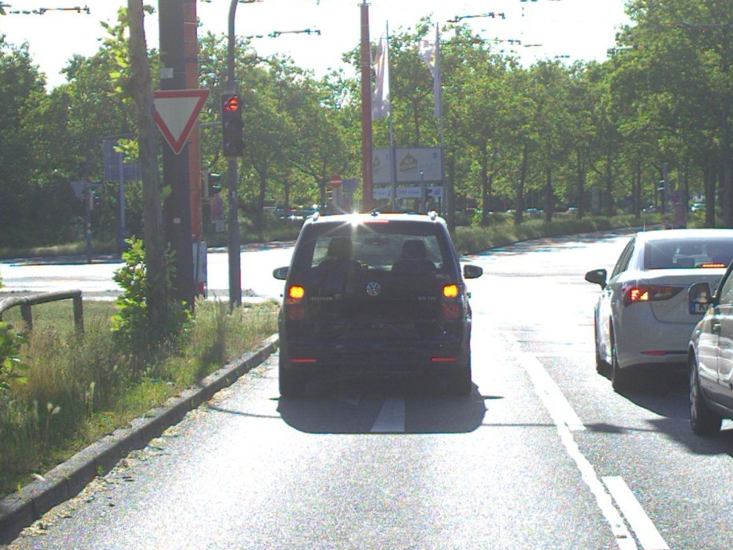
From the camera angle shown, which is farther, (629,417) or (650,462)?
(629,417)

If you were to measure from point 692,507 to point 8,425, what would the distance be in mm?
3847

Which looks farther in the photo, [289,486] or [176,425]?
[176,425]

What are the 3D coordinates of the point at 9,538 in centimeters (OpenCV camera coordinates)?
(-163, 120, 1050)

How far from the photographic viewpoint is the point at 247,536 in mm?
11184

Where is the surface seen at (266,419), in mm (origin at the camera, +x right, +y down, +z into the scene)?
(-779, 1123, 17975)

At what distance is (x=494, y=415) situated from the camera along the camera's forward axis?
18.4 metres

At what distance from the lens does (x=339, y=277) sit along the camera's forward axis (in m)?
19.9

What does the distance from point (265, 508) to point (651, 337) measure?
8322 millimetres

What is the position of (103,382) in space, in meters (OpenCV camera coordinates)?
(-2.08, 0.85, 18.18)

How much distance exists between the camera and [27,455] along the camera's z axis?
43.9 ft

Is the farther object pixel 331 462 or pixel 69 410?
pixel 69 410

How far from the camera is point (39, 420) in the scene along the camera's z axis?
15.4 metres

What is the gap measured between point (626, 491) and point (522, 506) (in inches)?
34.8

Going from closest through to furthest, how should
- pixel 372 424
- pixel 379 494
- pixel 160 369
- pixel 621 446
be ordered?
pixel 379 494 < pixel 621 446 < pixel 372 424 < pixel 160 369

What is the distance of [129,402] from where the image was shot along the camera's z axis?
55.3ft

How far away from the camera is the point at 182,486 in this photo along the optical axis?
1343cm

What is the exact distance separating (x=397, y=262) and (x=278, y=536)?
8893 mm

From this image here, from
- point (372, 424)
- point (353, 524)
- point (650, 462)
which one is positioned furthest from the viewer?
point (372, 424)

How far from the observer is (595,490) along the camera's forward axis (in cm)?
1313

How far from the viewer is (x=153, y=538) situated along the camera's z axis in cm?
1111

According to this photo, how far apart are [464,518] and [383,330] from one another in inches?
312

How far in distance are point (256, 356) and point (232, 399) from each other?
3.43 metres
